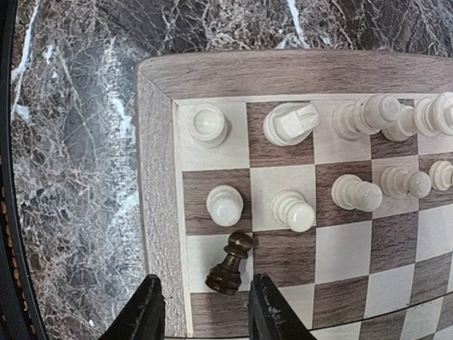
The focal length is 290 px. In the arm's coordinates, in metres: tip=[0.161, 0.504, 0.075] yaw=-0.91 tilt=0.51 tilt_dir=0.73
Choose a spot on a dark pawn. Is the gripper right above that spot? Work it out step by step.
Dark pawn: at (223, 279)
Spot straight below the gripper: (209, 256)
Offset right in the image ≈ 0.006 m
Offset up in the image ≈ -0.009 m
Image right, in the arm's axes = (cos(yaw), sin(yaw)) = (cos(-0.91), sin(-0.91)) = (0.614, -0.790)
Image up, in the arm's axes = (-sin(yaw), cos(yaw)) = (0.790, 0.614)
Move = offset right * image right + offset up * image up = 0.006 * (0.614, -0.790) + (-0.009) * (0.790, 0.614) = (-0.003, -0.010) m
New position = tip + move = (0.161, 0.504) + (-0.003, -0.010) = (0.158, 0.494) m
Length of the move = sqrt((-0.003)^2 + (-0.010)^2) = 0.010 m
Lined up (within 0.02 m)? 0.010 < 0.02, so yes
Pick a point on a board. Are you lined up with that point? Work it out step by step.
Board: at (395, 266)
Spot straight below the gripper: (209, 256)
Offset right in the image ≈ 0.099 m
Offset up in the image ≈ -0.013 m
Image right, in the arm's axes = (cos(yaw), sin(yaw)) = (cos(-0.91), sin(-0.91)) = (0.614, -0.790)
Image up, in the arm's axes = (-sin(yaw), cos(yaw)) = (0.790, 0.614)
Move = offset right * image right + offset up * image up = 0.099 * (0.614, -0.790) + (-0.013) * (0.790, 0.614) = (0.051, -0.086) m
New position = tip + move = (0.161, 0.504) + (0.051, -0.086) = (0.212, 0.418) m
Length of the move = sqrt(0.051^2 + (-0.086)^2) = 0.100 m
Lined up (within 0.02 m)? 0.100 >= 0.02, so no
